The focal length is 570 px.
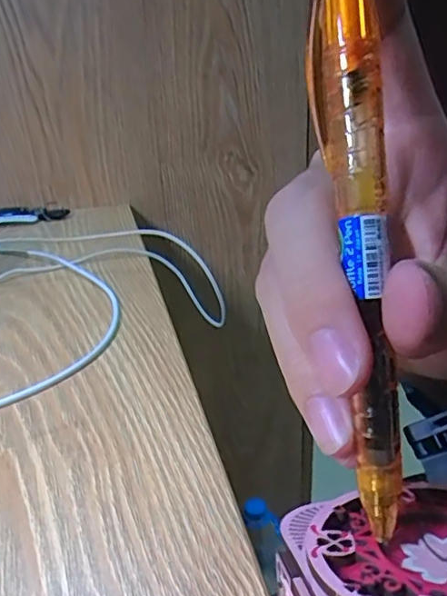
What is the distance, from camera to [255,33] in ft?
2.146

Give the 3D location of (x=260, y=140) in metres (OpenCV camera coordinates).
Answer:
(0.045, -0.193, 0.702)

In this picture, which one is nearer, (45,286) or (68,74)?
(45,286)

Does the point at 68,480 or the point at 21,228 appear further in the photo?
the point at 21,228

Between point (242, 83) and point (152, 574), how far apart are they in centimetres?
59.3

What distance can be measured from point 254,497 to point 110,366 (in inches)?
24.03

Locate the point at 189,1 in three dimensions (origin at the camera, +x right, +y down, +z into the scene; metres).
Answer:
(-0.037, -0.323, 0.630)

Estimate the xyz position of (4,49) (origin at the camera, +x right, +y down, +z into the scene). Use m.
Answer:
(-0.238, -0.270, 0.627)

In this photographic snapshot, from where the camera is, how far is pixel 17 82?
0.620 m

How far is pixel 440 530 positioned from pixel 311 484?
2.541ft

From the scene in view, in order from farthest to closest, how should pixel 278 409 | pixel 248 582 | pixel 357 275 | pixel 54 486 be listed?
pixel 278 409
pixel 54 486
pixel 248 582
pixel 357 275

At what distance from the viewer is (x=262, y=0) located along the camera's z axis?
2.104ft

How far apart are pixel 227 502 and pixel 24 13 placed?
56.6cm

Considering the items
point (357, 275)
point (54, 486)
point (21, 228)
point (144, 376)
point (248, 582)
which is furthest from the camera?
point (21, 228)

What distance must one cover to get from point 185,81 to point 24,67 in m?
0.175

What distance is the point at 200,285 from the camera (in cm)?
73.0

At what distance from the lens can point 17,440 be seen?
10.70 inches

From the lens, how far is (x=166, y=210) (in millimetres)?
716

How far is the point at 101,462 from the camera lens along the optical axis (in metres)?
0.253

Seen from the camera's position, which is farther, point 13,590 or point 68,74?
point 68,74

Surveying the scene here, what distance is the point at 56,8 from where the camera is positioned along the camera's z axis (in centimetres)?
59.5

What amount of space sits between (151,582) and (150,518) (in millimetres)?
30

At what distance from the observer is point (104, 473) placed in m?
0.245
